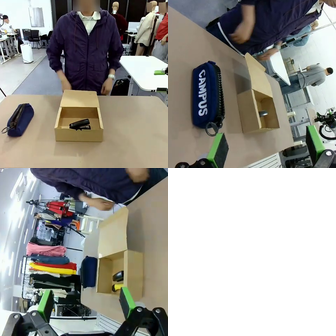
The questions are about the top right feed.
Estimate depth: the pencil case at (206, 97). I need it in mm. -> approx. 428 millimetres
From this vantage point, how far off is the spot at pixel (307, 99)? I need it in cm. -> approx. 358.8 centimetres
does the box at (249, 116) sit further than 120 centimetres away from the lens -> no
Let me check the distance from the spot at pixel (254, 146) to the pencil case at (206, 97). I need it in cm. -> approx. 37.0 centimetres
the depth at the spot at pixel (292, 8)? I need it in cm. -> approx. 70.5 centimetres
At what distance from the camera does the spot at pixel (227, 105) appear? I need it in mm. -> approx. 600 millimetres
